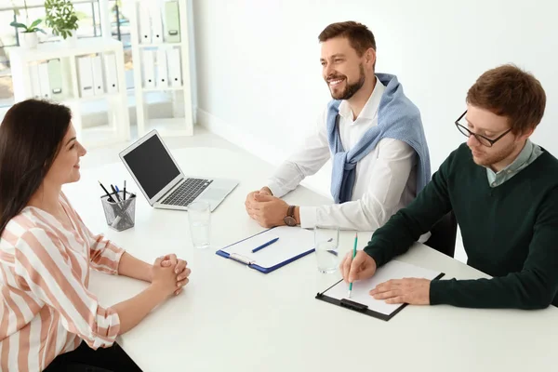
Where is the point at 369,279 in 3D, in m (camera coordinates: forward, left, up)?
(1.87, -0.25, -0.26)

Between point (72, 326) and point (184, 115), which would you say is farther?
point (184, 115)

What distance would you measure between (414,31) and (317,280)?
6.34 ft

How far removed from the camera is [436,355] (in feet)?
4.98

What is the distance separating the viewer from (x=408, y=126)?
7.75 ft

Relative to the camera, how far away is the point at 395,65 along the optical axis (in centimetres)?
354

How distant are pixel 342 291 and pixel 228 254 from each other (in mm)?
392

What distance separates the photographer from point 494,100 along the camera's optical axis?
1793mm

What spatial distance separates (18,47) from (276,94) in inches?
74.5

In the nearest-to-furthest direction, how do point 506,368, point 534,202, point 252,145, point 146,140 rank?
point 506,368 → point 534,202 → point 146,140 → point 252,145

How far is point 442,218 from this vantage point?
2.19 meters

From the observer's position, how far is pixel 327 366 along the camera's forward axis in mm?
1491

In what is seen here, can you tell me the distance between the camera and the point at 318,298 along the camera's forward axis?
1766 mm

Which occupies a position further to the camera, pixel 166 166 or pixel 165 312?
pixel 166 166

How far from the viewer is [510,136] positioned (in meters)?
1.81

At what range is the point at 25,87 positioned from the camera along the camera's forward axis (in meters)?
4.71

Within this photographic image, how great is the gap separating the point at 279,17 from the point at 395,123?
232cm

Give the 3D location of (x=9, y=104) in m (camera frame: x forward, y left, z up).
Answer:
(5.24, 2.11, 0.64)

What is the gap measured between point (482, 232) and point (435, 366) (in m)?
0.64

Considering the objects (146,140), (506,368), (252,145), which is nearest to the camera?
(506,368)

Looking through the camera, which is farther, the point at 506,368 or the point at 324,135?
the point at 324,135

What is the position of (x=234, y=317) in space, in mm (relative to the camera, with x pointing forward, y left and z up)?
(1686, 111, -332)

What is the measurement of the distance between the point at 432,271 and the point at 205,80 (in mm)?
4089
